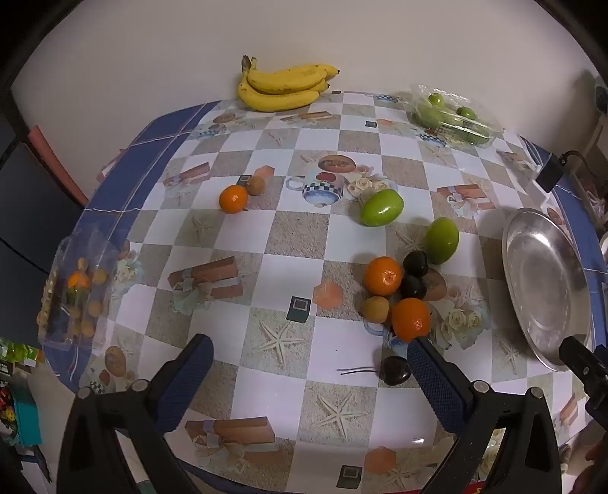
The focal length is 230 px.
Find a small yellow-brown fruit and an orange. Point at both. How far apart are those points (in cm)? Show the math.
Small yellow-brown fruit: at (376, 307), depth ≈ 20.3 cm
Orange: at (383, 275), depth ≈ 20.7 cm
Gap across the image ≈ 3.0 cm
Depth gap = 20.7 - 20.3 = 0.4 cm
Distance = sqrt(gap across the image^2 + depth gap^2) = sqrt(3.0^2 + 0.4^2) = 3.0 cm
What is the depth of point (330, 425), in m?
0.178
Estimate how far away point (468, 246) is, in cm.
24.2
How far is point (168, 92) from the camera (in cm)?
43.2
